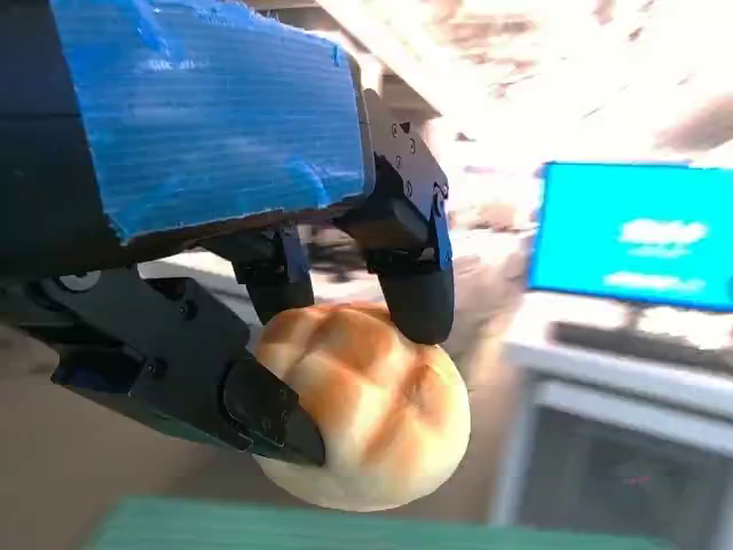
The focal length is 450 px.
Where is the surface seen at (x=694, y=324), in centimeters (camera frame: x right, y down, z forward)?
(94.5, 13.5, 127.5)

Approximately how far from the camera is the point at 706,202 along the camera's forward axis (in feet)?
3.49

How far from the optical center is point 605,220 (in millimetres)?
1140

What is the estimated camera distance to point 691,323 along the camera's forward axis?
1276 mm

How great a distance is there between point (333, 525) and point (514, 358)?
2.446 ft

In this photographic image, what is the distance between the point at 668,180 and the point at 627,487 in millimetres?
878

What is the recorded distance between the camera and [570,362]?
1030 mm

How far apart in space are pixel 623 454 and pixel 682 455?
14.5 centimetres

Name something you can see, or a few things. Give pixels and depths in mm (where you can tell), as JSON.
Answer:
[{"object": "blue tape", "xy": [207, 103]}, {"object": "blurred blue screen", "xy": [636, 235], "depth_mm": 1119}, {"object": "roll", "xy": [372, 418]}]

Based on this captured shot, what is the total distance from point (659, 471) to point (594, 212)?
2.535 feet

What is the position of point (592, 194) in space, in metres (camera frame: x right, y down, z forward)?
(0.584, -0.215, 1.146)

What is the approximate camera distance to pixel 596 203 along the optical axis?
3.755ft

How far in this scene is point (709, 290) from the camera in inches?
42.13

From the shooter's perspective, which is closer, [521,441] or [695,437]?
[695,437]

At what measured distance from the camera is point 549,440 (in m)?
1.27

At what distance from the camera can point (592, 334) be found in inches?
46.89

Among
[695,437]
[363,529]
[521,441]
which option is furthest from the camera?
[521,441]

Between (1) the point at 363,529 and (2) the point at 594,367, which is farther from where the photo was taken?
(2) the point at 594,367
